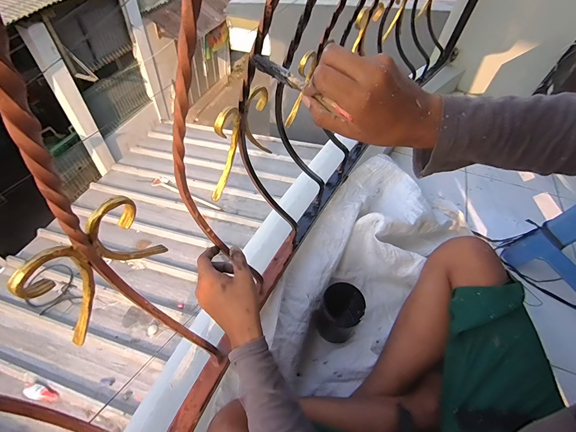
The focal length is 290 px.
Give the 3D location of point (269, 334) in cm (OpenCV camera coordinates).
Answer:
(-3.4, 21.3, 52.6)

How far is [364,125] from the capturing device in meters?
0.28

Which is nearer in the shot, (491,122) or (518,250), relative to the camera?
(491,122)

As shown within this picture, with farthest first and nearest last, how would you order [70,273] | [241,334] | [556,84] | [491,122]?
[70,273] > [556,84] > [241,334] > [491,122]

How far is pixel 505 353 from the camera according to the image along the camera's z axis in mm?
475

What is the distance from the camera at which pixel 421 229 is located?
2.485 ft

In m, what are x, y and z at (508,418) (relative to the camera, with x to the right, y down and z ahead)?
(0.338, 0.310, 0.449)

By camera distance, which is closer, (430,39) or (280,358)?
(280,358)

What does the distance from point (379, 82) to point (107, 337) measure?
6.186 feet

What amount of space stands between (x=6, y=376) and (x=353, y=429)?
2.00 metres

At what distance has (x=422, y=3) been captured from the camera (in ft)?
3.41

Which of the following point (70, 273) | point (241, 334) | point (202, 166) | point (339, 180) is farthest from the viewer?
point (202, 166)

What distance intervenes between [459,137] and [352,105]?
4.96 inches

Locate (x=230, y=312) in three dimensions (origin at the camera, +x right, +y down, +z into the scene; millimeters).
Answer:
(-73, 122, 373)

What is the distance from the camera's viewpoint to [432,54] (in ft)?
3.78

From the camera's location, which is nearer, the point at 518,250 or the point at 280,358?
the point at 280,358

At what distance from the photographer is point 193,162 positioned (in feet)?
8.30

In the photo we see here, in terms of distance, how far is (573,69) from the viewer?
3.246 ft

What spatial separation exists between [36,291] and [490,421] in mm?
610

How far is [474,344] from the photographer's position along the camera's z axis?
1.585 ft

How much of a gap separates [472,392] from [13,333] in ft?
7.35

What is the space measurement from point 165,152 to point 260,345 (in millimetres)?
2588

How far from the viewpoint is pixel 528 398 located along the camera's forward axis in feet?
1.51
